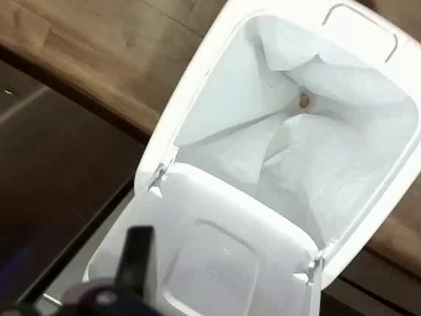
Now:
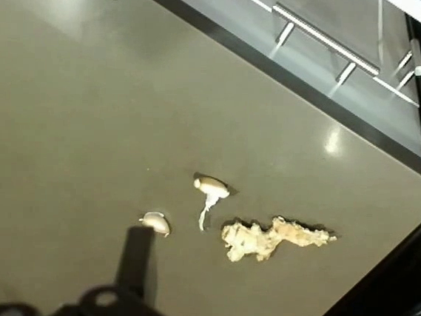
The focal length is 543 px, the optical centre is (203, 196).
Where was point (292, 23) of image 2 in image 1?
out of view
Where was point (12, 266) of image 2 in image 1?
out of view
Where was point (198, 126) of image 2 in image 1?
out of view
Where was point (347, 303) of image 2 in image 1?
out of view
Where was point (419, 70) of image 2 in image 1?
out of view
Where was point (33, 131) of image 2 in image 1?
out of view
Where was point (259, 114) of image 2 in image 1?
out of view
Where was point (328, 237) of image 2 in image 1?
out of view
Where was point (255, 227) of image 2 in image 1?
out of view
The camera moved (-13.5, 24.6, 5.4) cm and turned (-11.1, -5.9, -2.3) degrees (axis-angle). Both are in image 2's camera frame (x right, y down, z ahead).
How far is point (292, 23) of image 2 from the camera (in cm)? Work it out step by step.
Match in image 1: out of view, so can't triangulate
Depth ≈ 55.8 cm
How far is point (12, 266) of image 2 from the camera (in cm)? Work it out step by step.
Match in image 1: out of view, so can't triangulate
Depth ≈ 67.2 cm
